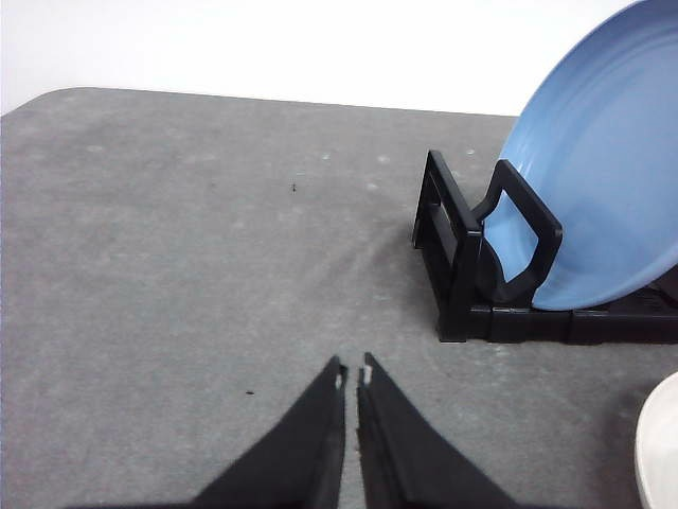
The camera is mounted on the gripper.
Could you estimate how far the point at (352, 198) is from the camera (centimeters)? 45.1 centimetres.
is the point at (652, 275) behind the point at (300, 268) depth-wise No.
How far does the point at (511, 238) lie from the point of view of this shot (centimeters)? 35.1 centimetres.
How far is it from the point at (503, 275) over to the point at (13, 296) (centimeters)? 31.6 centimetres.
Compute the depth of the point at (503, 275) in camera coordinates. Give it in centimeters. 32.2 centimetres.
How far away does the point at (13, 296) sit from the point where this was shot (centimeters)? 30.6 centimetres.
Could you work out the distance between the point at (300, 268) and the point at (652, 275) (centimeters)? 21.8 centimetres.
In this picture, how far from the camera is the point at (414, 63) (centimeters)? 65.8 centimetres.
